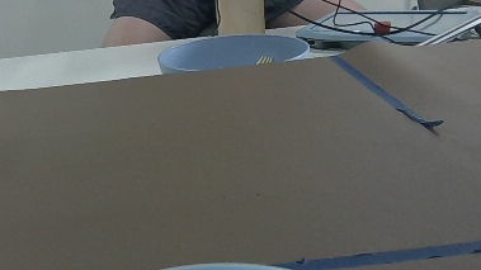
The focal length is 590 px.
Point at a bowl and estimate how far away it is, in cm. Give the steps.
Location: (225, 50)
Endpoints: (157, 58), (306, 42)
Span in the image = √((306 - 157)² + (58 - 42)²) = 150 px
Actual span ≈ 19.7 cm
Distance = focal length × actual span / span in the image = 590 × 19.7 / 150 = 77.5 cm
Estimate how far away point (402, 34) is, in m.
1.032
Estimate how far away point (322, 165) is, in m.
0.404
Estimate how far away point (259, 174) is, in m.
0.401
